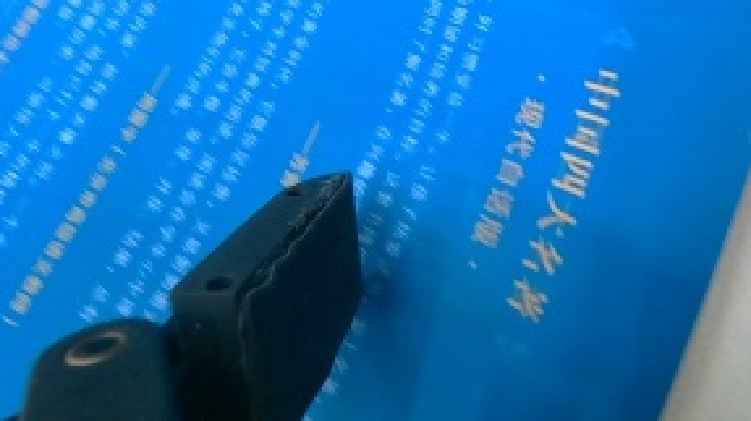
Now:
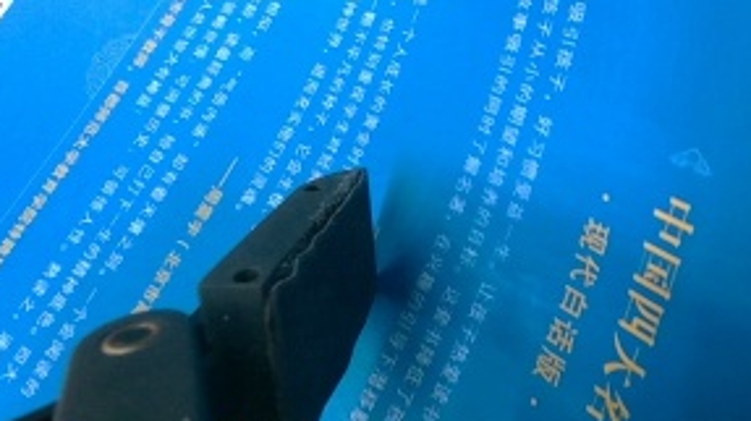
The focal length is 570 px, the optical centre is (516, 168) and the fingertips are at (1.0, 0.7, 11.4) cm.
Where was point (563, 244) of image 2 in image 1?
[501, 122]
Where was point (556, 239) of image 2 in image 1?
[493, 119]
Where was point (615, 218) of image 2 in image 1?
[549, 94]
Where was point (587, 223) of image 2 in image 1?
[524, 102]
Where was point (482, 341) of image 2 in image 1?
[423, 217]
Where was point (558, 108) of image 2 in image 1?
[497, 8]
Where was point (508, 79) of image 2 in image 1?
out of view
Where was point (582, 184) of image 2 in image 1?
[519, 69]
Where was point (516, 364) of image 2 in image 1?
[455, 233]
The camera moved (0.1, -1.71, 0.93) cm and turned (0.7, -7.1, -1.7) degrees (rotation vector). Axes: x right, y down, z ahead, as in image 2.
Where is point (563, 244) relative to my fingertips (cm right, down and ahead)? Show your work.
In image 1: (501, 122)
Lens distortion: small
With the camera's turn undone = (501, 122) rotated by (-0.7, 7.1, 1.7) degrees = (573, 129)
Parallax in y = 129 - 244 = -115 px
Pixels from centre = 129 - 168 = -39 px
Depth = (focal length × move down - pixels from centre × move ahead) / parallax = (570 × (-1.71) - (-39) × 0.93) / (-115) = (-974.7 - (-36.27)) / (-115) = -938.43 / (-115) = 8.2 cm
Right of the camera = (x - centre x) × depth / focal length = (563 - 516) × 8.2 / 570 = 0.7 cm
Down from the camera = (y - centre y) × depth / focal length = (244 - 168) × 8.2 / 570 = 1.1 cm
From the fingertips = (right, down, depth) - fingertips = (0.7, 1.1, 8.2) - (1.0, 0.7, 11.4) = (-0.3, 0.4, -3.2) cm
Is that point where the fingertips would close? maybe
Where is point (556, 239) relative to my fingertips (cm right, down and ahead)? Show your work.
In image 1: (493, 119)
Lens distortion: small
With the camera's turn undone = (493, 119) rotated by (-0.7, 7.1, 1.7) degrees = (565, 126)
Parallax in y = 126 - 239 = -113 px
Pixels from centre = 126 - 168 = -42 px
Depth = (focal length × move down - pixels from centre × move ahead) / parallax = (570 × (-1.71) - (-42) × 0.93) / (-113) = (-974.7 - (-39.06)) / (-113) = -935.64 / (-113) = 8.3 cm
Right of the camera = (x - centre x) × depth / focal length = (556 - 516) × 8.3 / 570 = 0.6 cm
Down from the camera = (y - centre y) × depth / focal length = (239 - 168) × 8.3 / 570 = 1.0 cm
From the fingertips = (right, down, depth) - fingertips = (0.6, 1.0, 8.3) - (1.0, 0.7, 11.4) = (-0.4, 0.3, -3.1) cm
Is that point where the fingertips would close? maybe
